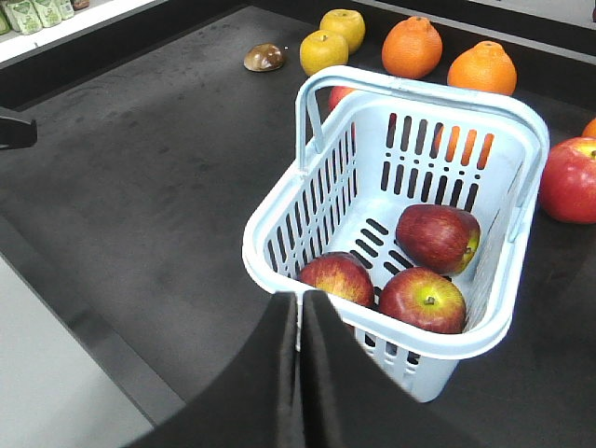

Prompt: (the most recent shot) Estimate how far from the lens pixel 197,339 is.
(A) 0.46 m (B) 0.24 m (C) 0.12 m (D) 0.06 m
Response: (A)

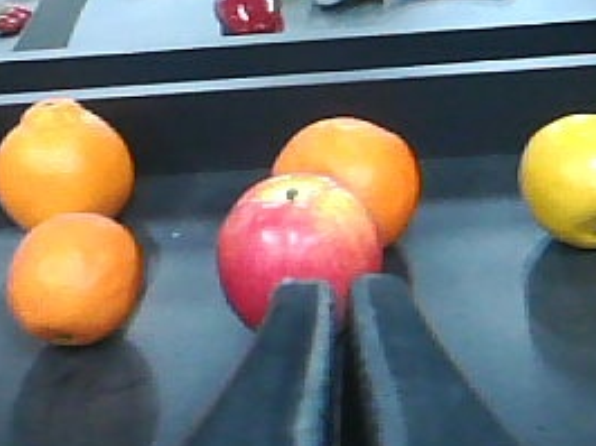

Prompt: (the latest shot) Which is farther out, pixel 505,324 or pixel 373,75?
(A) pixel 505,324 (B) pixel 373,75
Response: (B)

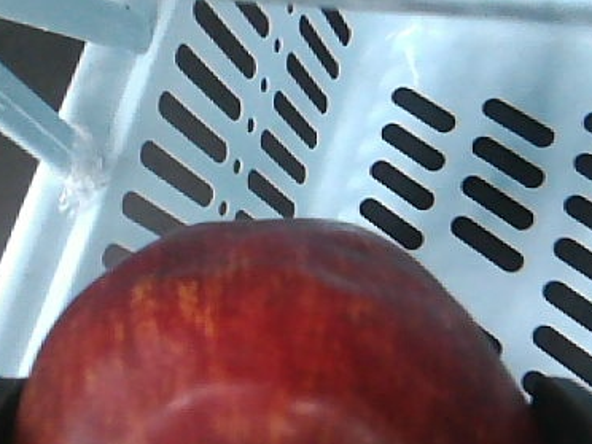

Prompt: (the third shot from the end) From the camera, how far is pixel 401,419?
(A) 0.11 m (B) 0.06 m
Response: (B)

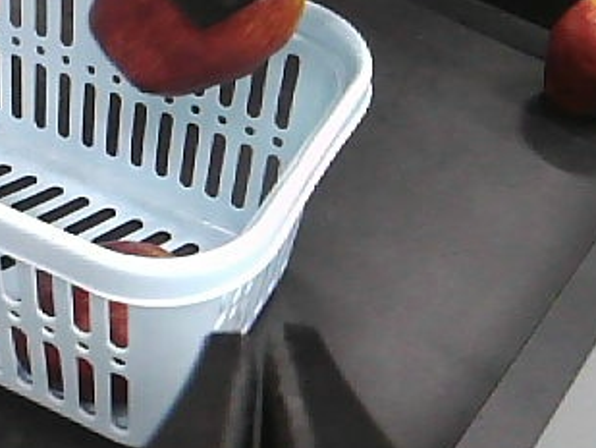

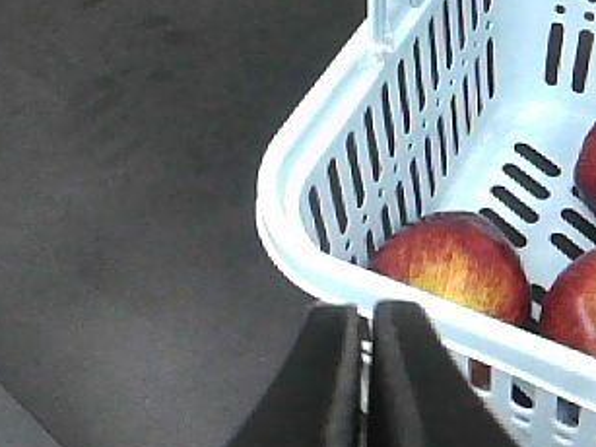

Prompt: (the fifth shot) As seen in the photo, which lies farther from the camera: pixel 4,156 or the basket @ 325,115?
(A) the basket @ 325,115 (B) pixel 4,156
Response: (B)

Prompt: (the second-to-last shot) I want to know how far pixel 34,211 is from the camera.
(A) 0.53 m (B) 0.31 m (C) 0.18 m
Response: (A)

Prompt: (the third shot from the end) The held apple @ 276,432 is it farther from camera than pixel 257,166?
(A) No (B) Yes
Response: (A)

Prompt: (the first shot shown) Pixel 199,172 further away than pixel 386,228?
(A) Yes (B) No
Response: (A)

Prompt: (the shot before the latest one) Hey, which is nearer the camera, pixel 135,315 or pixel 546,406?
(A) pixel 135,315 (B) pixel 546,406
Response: (A)

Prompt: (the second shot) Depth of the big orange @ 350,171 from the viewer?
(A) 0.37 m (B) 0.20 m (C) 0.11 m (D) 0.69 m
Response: (D)

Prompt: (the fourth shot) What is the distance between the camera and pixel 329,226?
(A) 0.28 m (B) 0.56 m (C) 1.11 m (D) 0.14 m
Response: (B)

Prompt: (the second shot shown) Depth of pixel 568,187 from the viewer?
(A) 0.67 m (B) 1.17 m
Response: (A)

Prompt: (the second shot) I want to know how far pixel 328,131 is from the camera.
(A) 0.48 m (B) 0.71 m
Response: (B)

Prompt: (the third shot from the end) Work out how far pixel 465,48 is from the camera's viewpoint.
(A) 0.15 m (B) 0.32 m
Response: (B)

